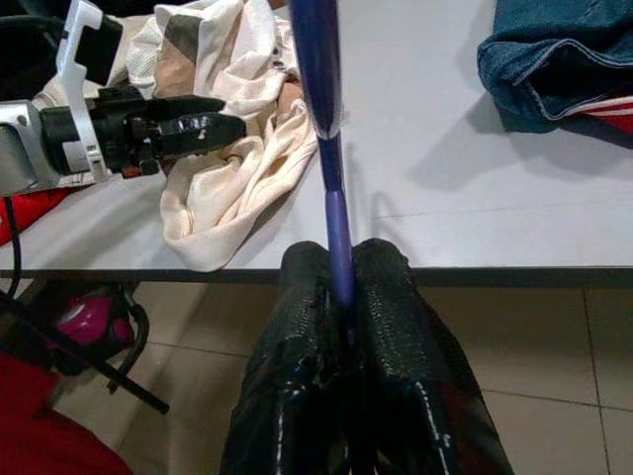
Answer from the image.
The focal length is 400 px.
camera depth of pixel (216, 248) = 276 mm
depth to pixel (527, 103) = 230 mm
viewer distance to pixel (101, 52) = 267 mm
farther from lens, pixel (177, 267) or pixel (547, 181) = Pixel (177, 267)
